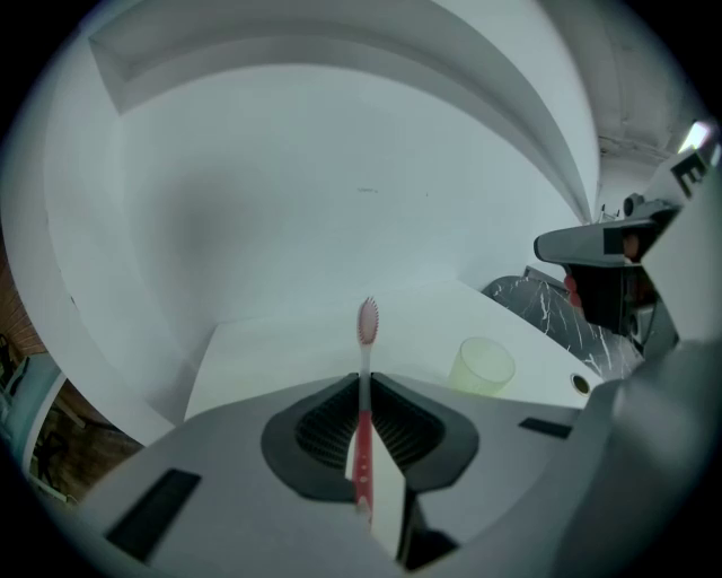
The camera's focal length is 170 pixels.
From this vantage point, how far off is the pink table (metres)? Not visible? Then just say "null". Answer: null
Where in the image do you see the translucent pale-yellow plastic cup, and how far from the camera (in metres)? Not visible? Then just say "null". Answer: (484,367), 0.202 m
